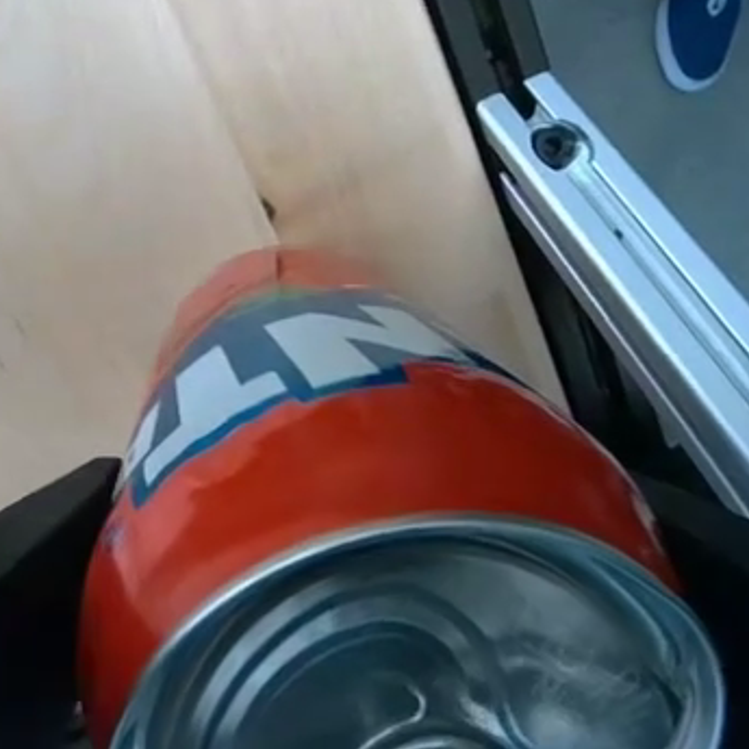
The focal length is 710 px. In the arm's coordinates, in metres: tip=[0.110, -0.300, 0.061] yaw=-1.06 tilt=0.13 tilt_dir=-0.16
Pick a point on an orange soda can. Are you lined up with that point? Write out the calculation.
Orange soda can: pixel (370, 513)
Where the gripper would land: (349, 491)
Offset right in the image ≈ -0.007 m (measured in the arm's xy plane; from this camera angle, the point appears right of the landing spot)
Offset up in the image ≈ 0.020 m (measured in the arm's xy plane; from this camera angle, the point appears below the landing spot)
Image right, in the arm's axes = (cos(yaw), sin(yaw)) = (cos(-1.06), sin(-1.06)) = (0.489, -0.872)
Image up, in the arm's axes = (-sin(yaw), cos(yaw)) = (0.872, 0.489)
Move = offset right × image right + offset up × image up = -0.007 × (0.489, -0.872) + 0.020 × (0.872, 0.489) = (0.014, 0.016) m
New position = tip + move = (0.110, -0.300) + (0.014, 0.016) = (0.124, -0.284) m
Length of the move = √(0.014² + 0.016²) = 0.021 m
Lined up (within 0.02 m)? 0.021 ≥ 0.02, so no
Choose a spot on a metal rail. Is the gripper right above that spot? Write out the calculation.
Metal rail: pixel (693, 344)
Where the gripper would land: (349, 491)
Offset right in the image ≈ 0.073 m
Offset up in the image ≈ 0.016 m
Image right, in the arm's axes = (cos(yaw), sin(yaw)) = (cos(-1.06), sin(-1.06)) = (0.489, -0.872)
Image up, in the arm's axes = (-sin(yaw), cos(yaw)) = (0.872, 0.489)
Move = offset right × image right + offset up × image up = 0.073 × (0.489, -0.872) + 0.016 × (0.872, 0.489) = (0.050, -0.056) m
New position = tip + move = (0.110, -0.300) + (0.050, -0.056) = (0.160, -0.356) m
Length of the move = √(0.050² + (-0.056)²) = 0.075 m
Lined up (within 0.02 m)? 0.075 ≥ 0.02, so no
